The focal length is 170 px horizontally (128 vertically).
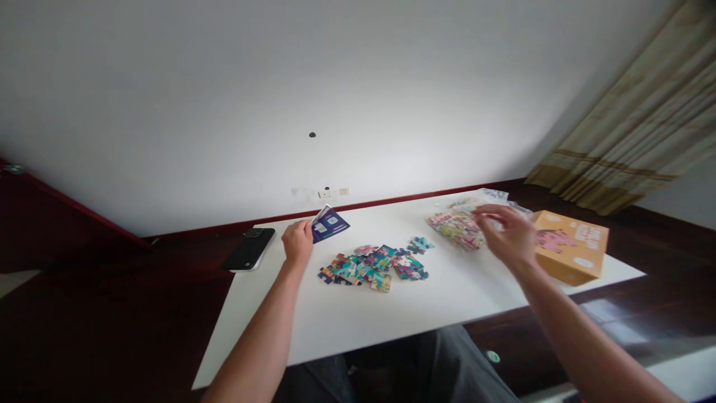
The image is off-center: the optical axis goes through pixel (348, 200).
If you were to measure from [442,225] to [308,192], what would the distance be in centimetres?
116.6

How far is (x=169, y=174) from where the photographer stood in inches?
79.67

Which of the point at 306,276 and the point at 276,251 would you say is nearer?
the point at 306,276

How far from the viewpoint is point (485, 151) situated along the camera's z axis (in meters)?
1.625

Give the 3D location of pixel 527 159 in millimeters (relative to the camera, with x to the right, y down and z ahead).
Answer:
(1727, -530, 1669)

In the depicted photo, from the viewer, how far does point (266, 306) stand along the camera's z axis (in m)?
0.327

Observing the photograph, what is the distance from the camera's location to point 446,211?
1.816 feet

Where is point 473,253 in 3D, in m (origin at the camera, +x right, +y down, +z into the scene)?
(0.320, 0.178, 0.445)

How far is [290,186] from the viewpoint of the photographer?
145.2 cm

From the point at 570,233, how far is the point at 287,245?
0.692 metres

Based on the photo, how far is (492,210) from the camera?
1.022ft

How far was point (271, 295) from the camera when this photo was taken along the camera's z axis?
1.119 feet

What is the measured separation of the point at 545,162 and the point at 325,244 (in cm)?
239.6

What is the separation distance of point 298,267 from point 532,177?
250.6cm

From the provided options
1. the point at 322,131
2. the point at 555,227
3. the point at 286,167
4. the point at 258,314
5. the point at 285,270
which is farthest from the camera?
the point at 286,167

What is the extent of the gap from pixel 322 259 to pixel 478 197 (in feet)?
1.784

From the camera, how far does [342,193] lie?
1.532 metres

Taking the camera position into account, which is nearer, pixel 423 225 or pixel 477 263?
pixel 477 263

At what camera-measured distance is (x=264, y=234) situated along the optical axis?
53.1cm

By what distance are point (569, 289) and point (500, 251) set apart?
0.891 feet

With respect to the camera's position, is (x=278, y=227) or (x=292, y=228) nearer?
(x=292, y=228)

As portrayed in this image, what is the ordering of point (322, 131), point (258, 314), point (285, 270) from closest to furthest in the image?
point (258, 314)
point (285, 270)
point (322, 131)

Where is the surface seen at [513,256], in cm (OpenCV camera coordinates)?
(26.2, 11.7, 27.4)
